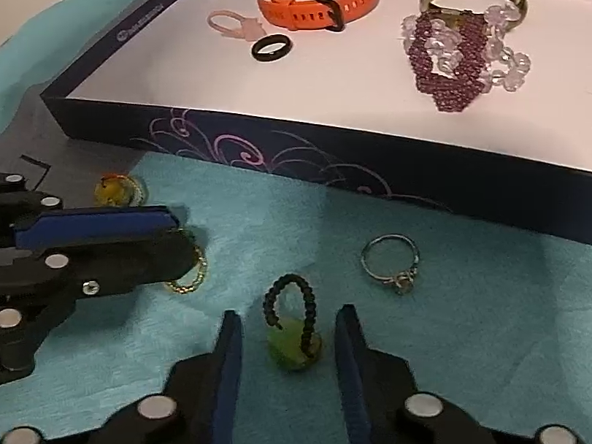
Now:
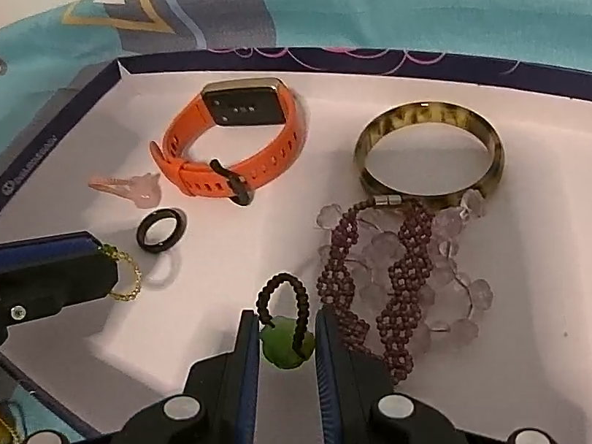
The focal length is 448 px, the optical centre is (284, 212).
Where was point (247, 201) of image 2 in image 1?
[340, 28]
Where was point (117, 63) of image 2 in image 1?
out of view
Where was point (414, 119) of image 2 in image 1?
out of view
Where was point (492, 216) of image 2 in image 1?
[523, 34]
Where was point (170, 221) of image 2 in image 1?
[278, 44]
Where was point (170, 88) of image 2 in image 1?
out of view
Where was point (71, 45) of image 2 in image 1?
out of view
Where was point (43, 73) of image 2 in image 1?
out of view
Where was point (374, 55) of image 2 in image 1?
out of view
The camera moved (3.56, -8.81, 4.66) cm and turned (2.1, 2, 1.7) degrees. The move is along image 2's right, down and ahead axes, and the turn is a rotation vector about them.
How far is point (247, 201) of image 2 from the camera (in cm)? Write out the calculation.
In image 1: (340, 28)
Lens distortion: too large to triangulate
Estimated depth ≈ 18.6 cm
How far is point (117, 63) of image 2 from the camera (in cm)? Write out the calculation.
In image 1: out of view, so can't triangulate
Estimated depth ≈ 26.9 cm
